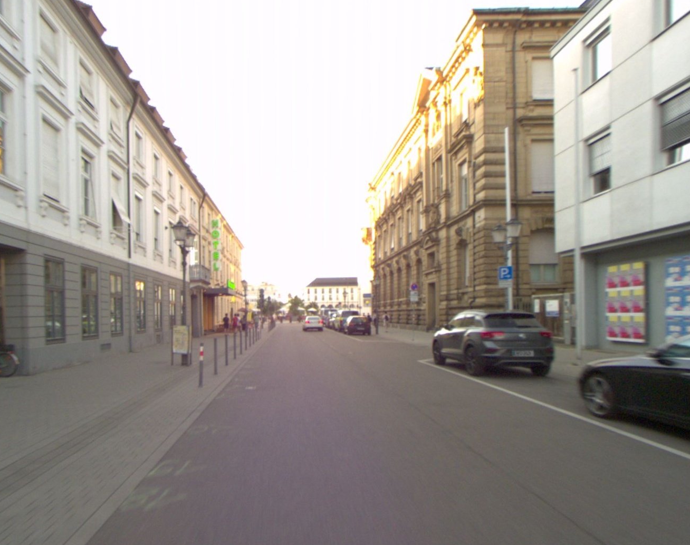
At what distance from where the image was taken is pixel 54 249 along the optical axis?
1299 centimetres

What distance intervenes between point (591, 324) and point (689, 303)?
4.22 metres

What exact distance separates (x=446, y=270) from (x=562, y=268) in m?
7.31

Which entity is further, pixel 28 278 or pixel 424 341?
pixel 424 341

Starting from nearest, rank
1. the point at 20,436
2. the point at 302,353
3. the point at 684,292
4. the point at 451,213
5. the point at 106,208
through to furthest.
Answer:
the point at 20,436 → the point at 684,292 → the point at 106,208 → the point at 302,353 → the point at 451,213

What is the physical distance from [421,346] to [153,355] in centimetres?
1266

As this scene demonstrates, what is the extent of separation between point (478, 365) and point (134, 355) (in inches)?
544

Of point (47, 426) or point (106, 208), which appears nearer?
point (47, 426)

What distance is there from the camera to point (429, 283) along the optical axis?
36.9 meters

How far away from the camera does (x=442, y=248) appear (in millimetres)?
34191

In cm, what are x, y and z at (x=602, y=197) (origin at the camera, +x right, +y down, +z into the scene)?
(829, -235, 1744)

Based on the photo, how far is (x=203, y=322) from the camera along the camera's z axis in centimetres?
3596

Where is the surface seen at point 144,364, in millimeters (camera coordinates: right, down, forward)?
(-6917, 3131, 15461)

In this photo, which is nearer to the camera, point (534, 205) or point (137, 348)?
point (137, 348)

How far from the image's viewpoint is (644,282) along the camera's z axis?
16331mm

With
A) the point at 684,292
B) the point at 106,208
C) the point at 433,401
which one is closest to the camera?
the point at 433,401

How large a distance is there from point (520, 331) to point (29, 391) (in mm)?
11004

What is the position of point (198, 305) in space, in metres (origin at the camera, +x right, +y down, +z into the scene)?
(-11.26, 2.53, 35.16)

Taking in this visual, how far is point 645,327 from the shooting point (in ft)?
53.3

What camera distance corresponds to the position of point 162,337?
24.3 m

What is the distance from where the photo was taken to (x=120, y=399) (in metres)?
9.06

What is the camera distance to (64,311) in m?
13.4

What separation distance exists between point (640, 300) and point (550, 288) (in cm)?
1134
